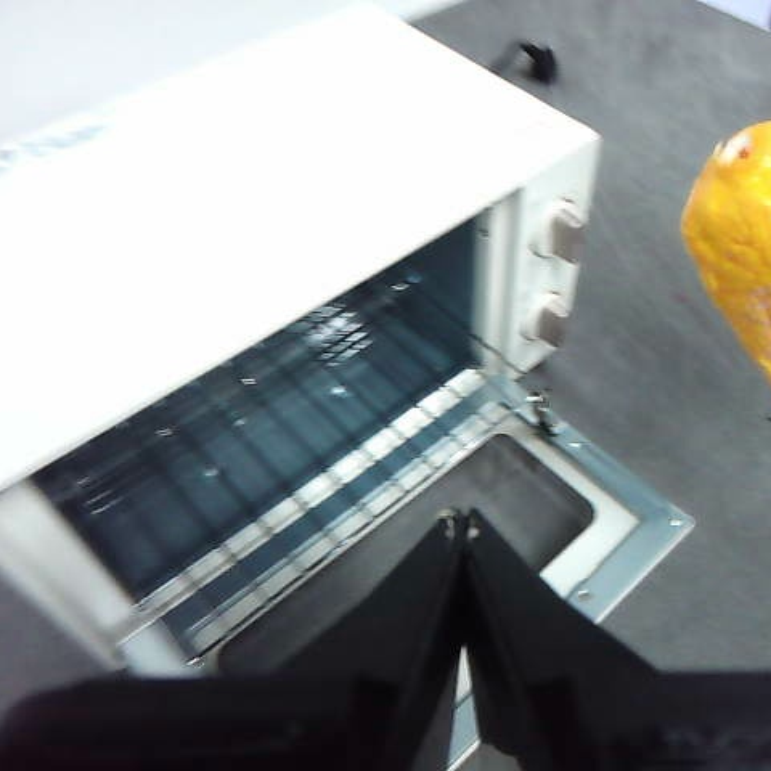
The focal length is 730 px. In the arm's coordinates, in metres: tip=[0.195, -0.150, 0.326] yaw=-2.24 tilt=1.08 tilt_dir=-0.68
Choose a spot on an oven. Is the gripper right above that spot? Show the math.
Oven: pixel (256, 272)
Going straight down, the gripper lands: below the picture
Error right in the picture ≈ -0.094 m
Error up in the picture ≈ 0.205 m
Picture right, in the arm's axes = (cos(yaw), sin(yaw)) = (cos(-2.24), sin(-2.24)) = (-0.620, -0.784)
Picture up, in the arm's axes = (-sin(yaw), cos(yaw)) = (0.784, -0.620)
Move = error right × picture right + error up × picture up = -0.094 × (-0.620, -0.784) + 0.205 × (0.784, -0.620) = (0.219, -0.053) m
Goal = tip + move = (0.195, -0.150) + (0.219, -0.053) = (0.414, -0.203) m
Distance to move = √(0.219² + (-0.053)²) = 0.225 m
Lined up (within 0.02 m)? 0.225 ≥ 0.02, so no
